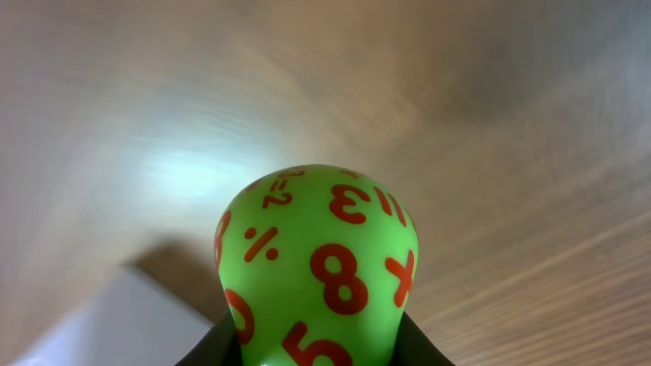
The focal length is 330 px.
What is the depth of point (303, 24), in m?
0.171
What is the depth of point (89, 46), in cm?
20.3
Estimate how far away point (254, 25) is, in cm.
17.7
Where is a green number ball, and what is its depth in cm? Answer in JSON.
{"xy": [317, 240], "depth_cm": 6.9}
